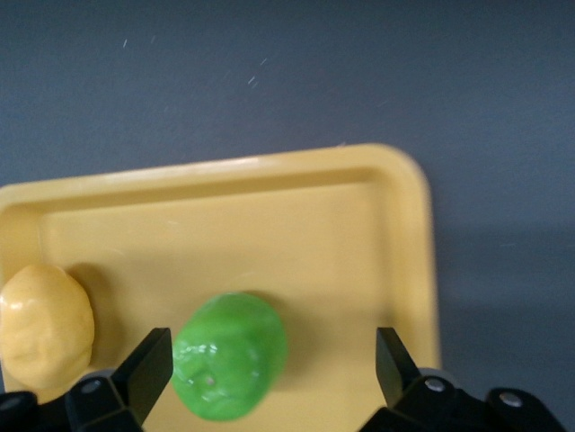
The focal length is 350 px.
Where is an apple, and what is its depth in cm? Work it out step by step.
Location: (229, 355)
Edges: (190, 410), (265, 301)
Size in pixels = sqrt((265 - 190)^2 + (410 - 301)^2) = 132 px
True size: about 8.3 cm
Depth = focal length * true size / size in pixels = 350 * 8.3 / 132 = 22.0 cm
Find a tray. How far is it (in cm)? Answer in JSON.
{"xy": [341, 226], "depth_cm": 25.3}
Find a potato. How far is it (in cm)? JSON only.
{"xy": [45, 328], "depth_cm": 23.6}
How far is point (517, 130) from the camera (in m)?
0.234
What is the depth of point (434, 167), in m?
0.243
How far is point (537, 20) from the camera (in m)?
0.225
